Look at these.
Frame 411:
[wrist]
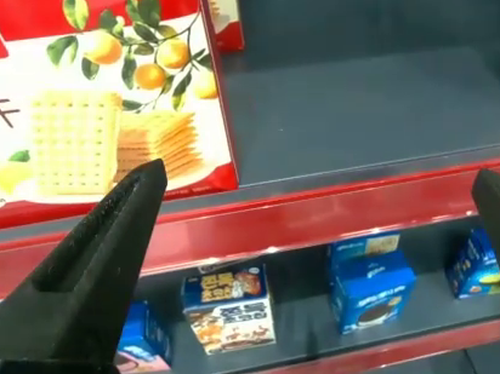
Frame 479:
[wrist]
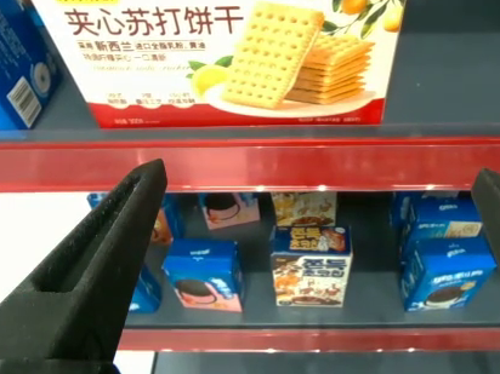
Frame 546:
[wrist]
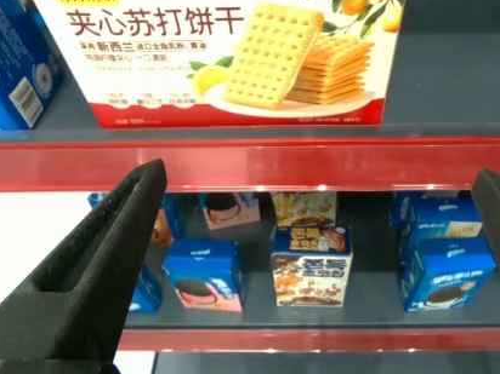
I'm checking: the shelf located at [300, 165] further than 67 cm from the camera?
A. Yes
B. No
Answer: B
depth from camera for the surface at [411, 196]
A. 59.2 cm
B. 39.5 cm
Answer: A
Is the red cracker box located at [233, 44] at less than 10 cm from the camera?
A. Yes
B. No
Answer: B
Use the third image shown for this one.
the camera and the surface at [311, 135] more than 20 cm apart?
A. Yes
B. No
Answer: A
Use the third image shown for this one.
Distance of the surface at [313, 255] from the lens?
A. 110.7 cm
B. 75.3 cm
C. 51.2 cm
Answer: C
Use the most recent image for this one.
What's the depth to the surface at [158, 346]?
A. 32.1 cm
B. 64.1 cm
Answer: B
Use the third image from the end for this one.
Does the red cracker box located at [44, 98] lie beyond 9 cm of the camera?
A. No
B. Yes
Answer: B
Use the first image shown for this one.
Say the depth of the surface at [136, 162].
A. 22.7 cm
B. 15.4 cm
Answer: A
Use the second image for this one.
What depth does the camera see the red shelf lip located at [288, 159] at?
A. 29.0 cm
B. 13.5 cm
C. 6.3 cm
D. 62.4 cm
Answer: A
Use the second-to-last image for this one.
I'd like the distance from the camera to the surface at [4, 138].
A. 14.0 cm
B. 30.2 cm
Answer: B
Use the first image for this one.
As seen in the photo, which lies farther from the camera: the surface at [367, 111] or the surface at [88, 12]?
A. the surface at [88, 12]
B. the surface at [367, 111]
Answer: B
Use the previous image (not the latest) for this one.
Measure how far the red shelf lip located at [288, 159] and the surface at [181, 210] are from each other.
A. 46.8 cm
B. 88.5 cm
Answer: A
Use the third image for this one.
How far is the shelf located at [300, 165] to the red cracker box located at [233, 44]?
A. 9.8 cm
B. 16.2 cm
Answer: A
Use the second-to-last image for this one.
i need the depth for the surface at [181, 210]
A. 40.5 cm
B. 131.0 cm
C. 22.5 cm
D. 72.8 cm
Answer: D
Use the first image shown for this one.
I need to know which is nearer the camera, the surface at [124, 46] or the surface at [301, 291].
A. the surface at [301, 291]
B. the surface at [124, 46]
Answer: B
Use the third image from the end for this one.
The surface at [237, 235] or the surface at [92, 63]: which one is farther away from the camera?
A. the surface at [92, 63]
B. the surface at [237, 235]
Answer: B
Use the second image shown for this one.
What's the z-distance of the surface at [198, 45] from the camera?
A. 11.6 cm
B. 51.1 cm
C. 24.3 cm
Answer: C
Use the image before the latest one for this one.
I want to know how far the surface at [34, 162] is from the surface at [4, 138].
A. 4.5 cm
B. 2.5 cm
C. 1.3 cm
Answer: B
